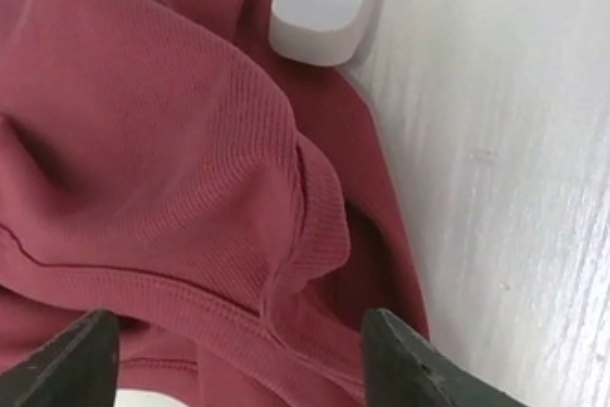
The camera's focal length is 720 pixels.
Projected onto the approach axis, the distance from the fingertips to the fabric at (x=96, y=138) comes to 92 millimeters.
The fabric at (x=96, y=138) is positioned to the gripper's left.
